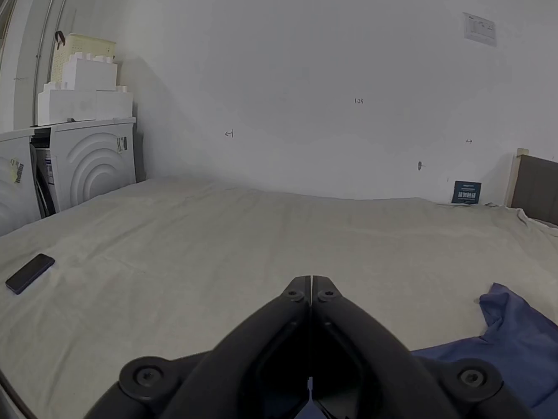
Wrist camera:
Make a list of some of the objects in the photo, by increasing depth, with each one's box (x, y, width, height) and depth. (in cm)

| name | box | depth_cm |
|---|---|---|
| white foam block | [95, 89, 38, 30] | 96.2 |
| dark blue box | [452, 181, 29, 23] | 110.7 |

